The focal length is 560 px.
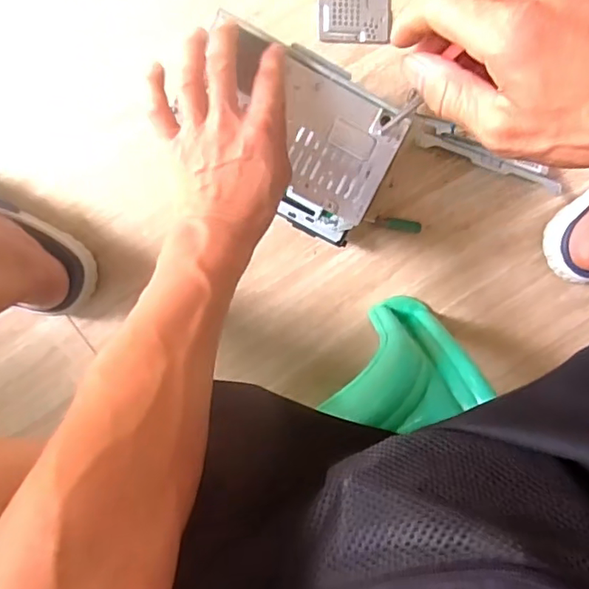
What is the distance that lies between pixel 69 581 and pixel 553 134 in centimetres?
27.0

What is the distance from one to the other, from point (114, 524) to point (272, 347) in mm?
428

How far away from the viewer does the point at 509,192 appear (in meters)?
0.627

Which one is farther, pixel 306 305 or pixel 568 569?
pixel 306 305

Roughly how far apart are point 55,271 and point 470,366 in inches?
16.09

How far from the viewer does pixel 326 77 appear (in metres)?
0.444

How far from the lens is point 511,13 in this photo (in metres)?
0.224

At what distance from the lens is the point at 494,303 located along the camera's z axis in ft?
2.188

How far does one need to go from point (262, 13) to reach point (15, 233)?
13.44 inches

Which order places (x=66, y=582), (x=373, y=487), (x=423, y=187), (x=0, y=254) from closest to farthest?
(x=66, y=582)
(x=373, y=487)
(x=0, y=254)
(x=423, y=187)

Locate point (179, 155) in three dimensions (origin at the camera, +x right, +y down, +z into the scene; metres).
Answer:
(-0.081, -0.098, 0.398)

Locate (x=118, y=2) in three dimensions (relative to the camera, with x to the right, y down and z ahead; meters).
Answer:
(-0.189, -0.314, 0.611)

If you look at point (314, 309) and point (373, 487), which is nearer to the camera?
point (373, 487)

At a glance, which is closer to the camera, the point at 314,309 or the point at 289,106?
the point at 289,106

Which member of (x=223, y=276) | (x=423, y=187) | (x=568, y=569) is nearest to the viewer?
(x=568, y=569)

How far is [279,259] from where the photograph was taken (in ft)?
2.133

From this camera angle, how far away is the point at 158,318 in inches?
12.75

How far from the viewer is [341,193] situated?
0.454 metres

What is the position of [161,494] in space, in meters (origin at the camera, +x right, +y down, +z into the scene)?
(-0.061, 0.093, 0.261)

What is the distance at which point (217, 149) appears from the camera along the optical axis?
1.267 feet

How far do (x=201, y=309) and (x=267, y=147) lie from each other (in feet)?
0.416

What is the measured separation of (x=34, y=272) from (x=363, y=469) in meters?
0.382

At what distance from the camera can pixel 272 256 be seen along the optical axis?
0.648 metres
